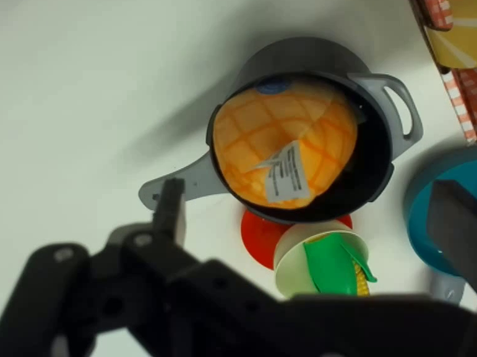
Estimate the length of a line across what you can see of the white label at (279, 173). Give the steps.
Actual size ≈ 1.8 cm
Endpoints: (266, 176), (303, 168)
Size in the image = √((303 - 266)² + (176 - 168)²) = 38 px
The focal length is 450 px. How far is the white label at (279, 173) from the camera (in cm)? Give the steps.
Distance from the camera = focal length × actual size / size in the image = 450 × 1.8 / 38 = 21.3 cm
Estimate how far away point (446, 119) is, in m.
0.354
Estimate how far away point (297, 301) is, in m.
0.095
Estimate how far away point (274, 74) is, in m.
0.264
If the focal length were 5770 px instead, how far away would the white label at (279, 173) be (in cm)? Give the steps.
Distance from the camera = focal length × actual size / size in the image = 5770 × 1.8 / 38 = 273.3 cm
